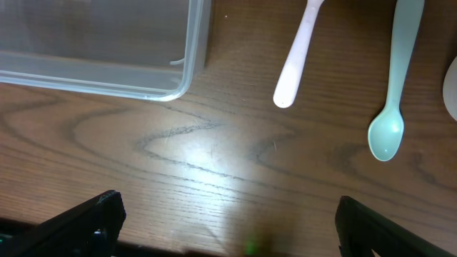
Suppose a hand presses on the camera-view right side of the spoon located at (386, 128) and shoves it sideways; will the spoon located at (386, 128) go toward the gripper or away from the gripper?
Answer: Toward the gripper.
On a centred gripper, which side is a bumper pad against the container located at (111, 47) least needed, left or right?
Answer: Right.
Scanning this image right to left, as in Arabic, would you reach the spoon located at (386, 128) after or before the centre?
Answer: Before.
